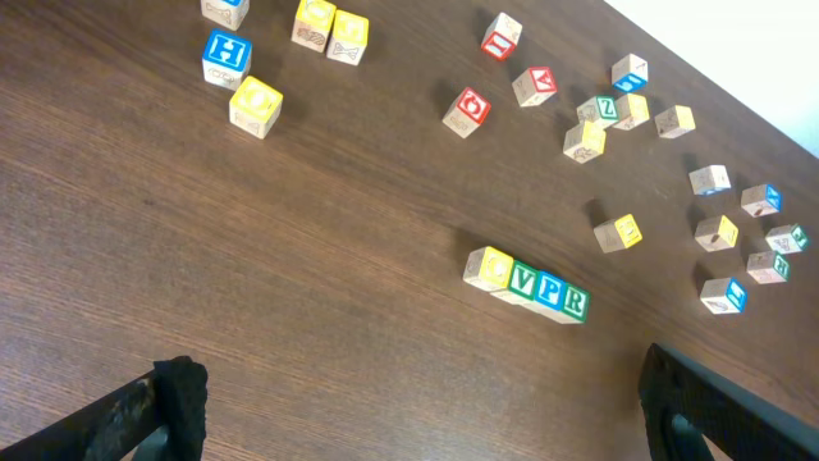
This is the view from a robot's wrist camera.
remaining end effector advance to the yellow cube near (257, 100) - 0.261 m
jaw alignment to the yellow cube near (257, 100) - Left: 0.118 m / up: 0.022 m
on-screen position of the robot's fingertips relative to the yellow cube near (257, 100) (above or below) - Below
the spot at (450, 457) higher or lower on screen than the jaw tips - Lower
